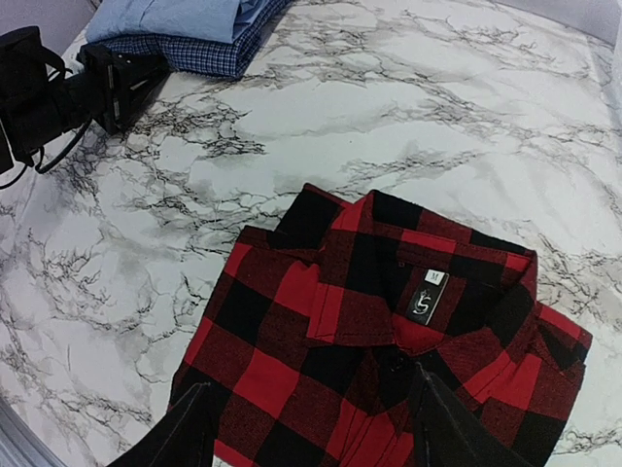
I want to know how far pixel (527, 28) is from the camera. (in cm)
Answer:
About 30.8 cm.
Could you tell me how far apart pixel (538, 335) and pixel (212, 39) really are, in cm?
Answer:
About 39.7 cm.
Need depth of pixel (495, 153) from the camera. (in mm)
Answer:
About 263 mm.
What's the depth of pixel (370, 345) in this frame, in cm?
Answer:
About 20.3 cm.
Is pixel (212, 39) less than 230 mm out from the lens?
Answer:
No.
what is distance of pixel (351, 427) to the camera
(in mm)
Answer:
About 180 mm.
